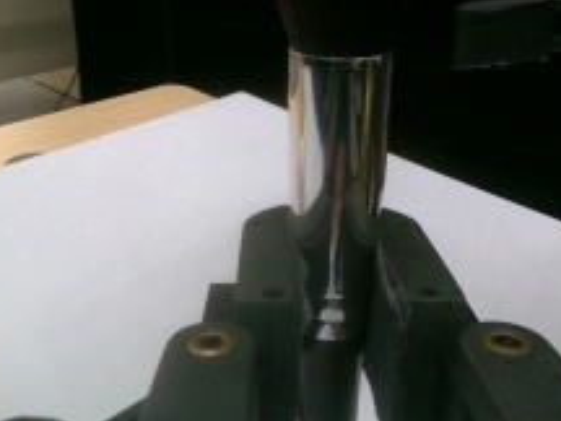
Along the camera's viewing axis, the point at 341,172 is 72 millimeters out.
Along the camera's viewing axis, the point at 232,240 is 389 millimeters out.
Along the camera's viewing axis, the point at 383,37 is 65 millimeters out.
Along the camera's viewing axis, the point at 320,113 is 70 millimeters out.
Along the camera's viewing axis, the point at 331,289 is 80 millimeters out.
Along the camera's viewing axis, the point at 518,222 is 472 millimeters out.
